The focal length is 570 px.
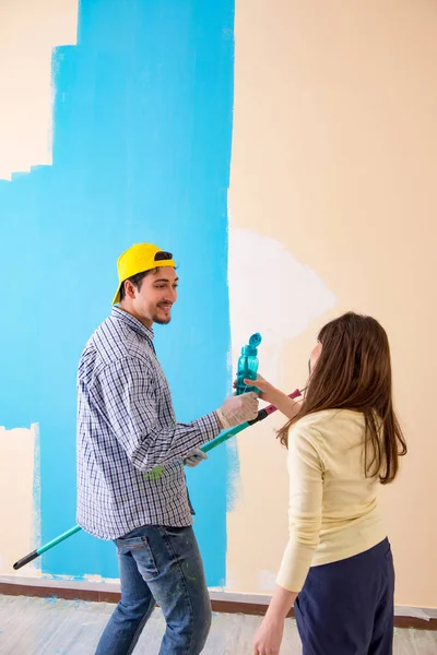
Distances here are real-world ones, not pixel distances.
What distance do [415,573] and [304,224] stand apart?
1.37m

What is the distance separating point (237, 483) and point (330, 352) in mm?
1186

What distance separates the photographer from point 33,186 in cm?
234

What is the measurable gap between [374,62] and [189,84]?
70 cm

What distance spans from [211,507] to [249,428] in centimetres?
35

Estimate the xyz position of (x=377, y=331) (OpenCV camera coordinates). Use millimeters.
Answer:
(332, 8, 1193)

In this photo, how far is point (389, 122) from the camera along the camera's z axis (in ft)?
6.93

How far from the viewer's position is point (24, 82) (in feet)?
7.65

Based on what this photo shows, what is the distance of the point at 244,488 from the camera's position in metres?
2.22

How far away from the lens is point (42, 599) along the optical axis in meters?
2.32

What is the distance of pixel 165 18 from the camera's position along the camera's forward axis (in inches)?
87.7

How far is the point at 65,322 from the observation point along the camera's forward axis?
2.32 metres

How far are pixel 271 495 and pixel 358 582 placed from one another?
43.8 inches

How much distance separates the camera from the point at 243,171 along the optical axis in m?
2.20

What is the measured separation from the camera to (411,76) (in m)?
2.09

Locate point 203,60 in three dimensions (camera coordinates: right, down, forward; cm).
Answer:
(-6, -103, 221)

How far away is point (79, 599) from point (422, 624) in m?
1.33

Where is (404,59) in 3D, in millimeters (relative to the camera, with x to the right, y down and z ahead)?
(682, -983, 2094)
